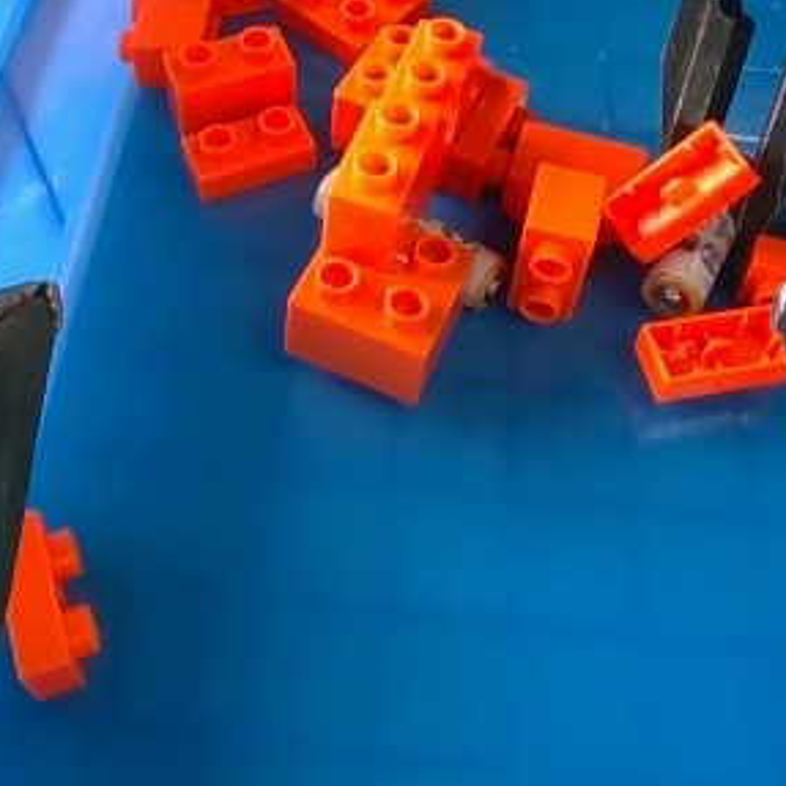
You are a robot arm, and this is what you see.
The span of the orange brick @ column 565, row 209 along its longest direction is 3.4 centimetres.
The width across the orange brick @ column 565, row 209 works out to 1.4 centimetres.
